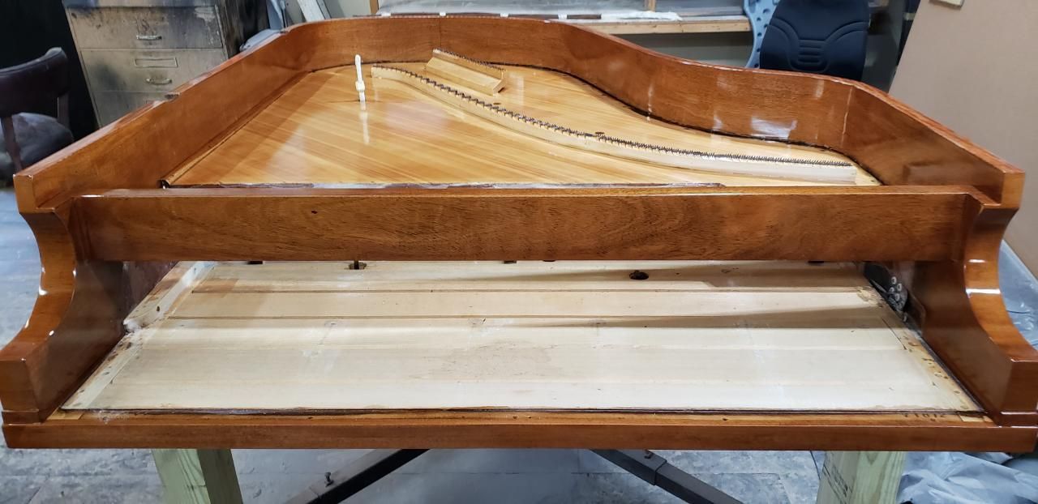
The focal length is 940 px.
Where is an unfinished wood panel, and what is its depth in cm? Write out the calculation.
Location: (525, 342)
Opposite edges: (83, 386), (918, 342)
Apparent size = sqrt((918 - 83)^2 + (386 - 342)^2) = 836 px
Real size ≈ 119.4 cm
Depth = focal length * real size / apparent size = 940 * 119.4 / 836 = 134.3 cm
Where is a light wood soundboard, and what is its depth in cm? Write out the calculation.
Location: (456, 141)
Opposite edges: (166, 177), (877, 182)
Apparent size = sqrt((877 - 166)^2 + (182 - 177)^2) = 711 px
Real size ≈ 139.2 cm
Depth = focal length * real size / apparent size = 940 * 139.2 / 711 = 184.0 cm
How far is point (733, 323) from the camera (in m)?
1.38
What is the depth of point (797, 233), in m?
1.21
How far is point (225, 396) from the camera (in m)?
1.25
